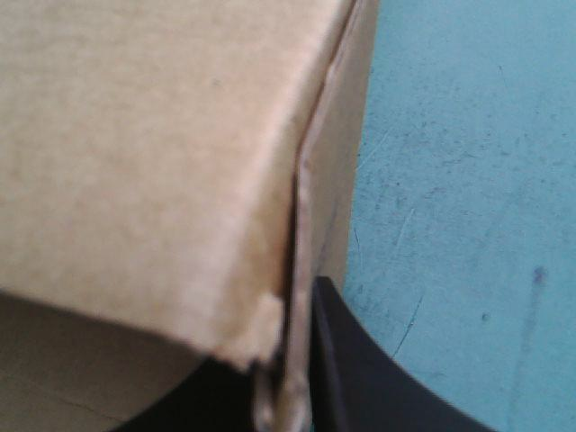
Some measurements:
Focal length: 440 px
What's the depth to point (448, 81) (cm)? Roughly 30 cm from the viewpoint.
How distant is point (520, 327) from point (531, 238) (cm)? Just about 5 cm.
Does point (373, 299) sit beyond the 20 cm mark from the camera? yes
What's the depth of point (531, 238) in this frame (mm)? The camera is 247 mm from point (531, 238).
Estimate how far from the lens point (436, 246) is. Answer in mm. It's about 250 mm away.
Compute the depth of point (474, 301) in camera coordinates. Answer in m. Close to 0.23 m.
